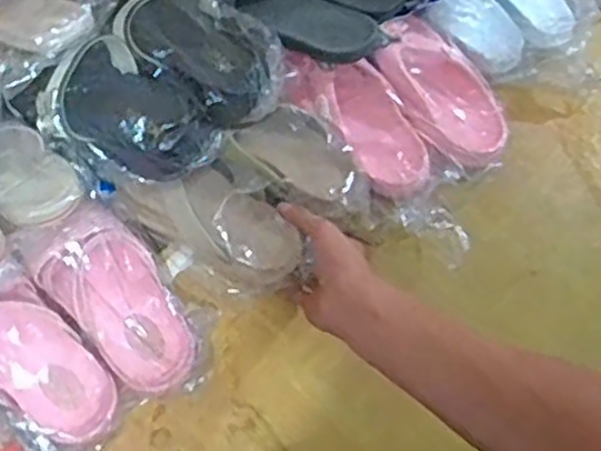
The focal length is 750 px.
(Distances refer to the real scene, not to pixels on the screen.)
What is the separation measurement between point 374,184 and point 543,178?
21.1 centimetres

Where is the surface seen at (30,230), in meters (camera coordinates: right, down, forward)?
(-0.251, 0.004, 0.674)

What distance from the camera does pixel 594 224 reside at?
2.759 feet

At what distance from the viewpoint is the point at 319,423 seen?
719mm

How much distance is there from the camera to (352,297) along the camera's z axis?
0.583 meters

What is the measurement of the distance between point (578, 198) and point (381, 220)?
0.236 m

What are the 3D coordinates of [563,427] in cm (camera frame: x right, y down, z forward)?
(15.3, 11.7, 47.3)

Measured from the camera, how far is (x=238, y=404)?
0.711 metres

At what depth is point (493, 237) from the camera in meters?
0.811

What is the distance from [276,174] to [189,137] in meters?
0.093

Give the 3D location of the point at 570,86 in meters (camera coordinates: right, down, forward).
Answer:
(0.293, -0.156, 0.849)

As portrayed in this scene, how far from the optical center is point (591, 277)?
32.38 inches

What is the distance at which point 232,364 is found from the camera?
0.719 meters

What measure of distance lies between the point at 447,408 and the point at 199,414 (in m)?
0.266

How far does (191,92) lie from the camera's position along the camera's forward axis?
0.682 metres

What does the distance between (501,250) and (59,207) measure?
0.452 meters

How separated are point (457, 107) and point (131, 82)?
0.345 m

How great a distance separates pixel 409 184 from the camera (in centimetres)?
75.9
